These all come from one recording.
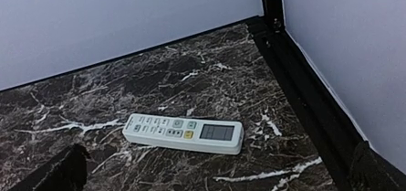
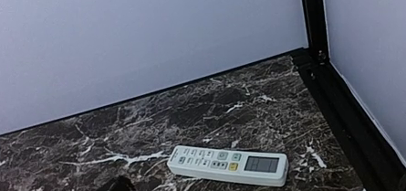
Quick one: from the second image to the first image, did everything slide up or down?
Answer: Up
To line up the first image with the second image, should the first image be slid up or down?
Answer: Down
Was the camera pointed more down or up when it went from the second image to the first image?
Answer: Down
